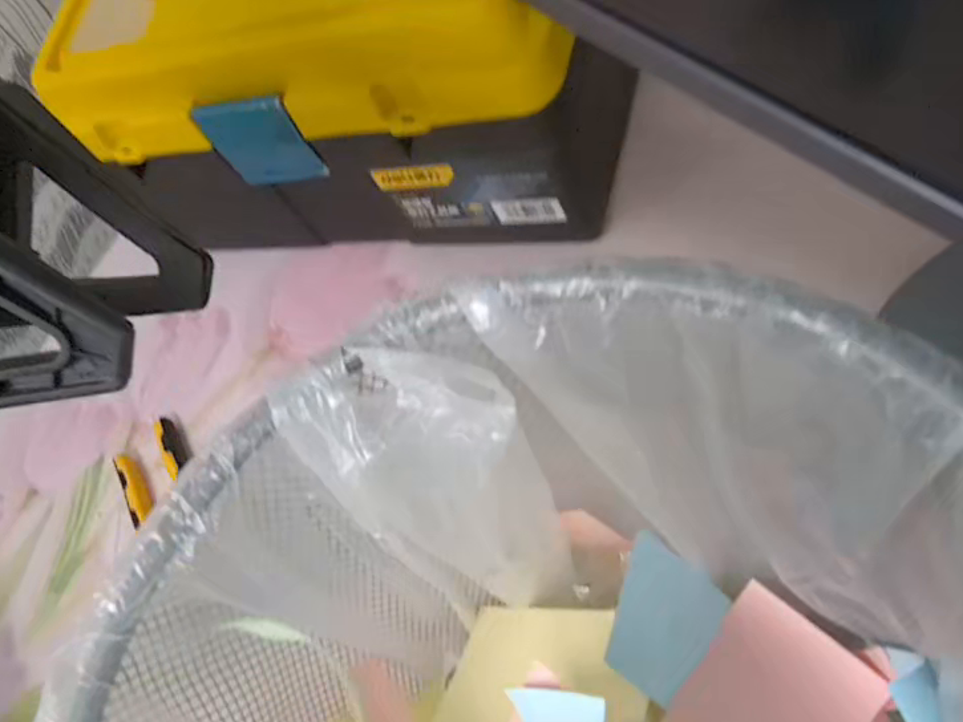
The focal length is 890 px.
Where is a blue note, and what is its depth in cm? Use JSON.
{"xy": [675, 607], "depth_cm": 28.8}
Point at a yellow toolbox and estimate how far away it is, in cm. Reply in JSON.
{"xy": [320, 93], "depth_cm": 47.1}
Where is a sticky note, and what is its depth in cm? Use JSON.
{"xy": [559, 718], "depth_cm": 25.4}
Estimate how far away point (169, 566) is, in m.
0.239
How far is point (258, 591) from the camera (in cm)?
26.4
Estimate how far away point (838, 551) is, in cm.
24.1
